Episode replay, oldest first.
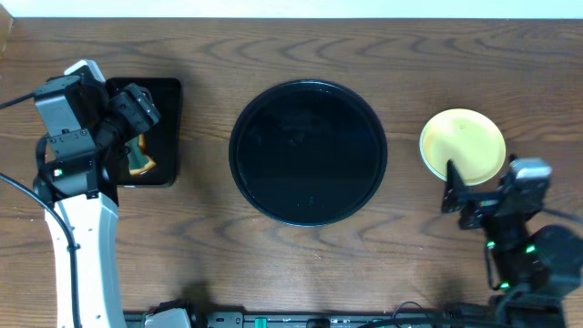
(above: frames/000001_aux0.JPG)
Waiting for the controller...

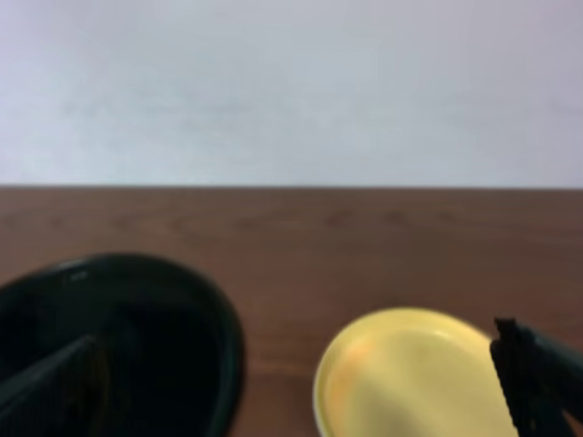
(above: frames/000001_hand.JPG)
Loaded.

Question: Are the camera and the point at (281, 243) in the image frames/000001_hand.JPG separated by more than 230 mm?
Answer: Yes.

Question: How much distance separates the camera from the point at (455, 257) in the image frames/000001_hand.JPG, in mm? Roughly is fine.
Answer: 511

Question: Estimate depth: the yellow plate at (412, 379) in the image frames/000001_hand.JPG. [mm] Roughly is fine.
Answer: 376

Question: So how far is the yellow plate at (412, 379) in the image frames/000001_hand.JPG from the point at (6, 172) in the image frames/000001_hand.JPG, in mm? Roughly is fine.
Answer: 751

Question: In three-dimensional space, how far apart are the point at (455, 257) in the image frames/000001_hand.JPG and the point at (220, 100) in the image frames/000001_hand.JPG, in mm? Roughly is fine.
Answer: 398

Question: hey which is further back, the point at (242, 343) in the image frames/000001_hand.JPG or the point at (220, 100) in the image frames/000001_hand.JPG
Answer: point at (220, 100) in the image frames/000001_hand.JPG

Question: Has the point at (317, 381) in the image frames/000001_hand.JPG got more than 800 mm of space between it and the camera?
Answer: No.

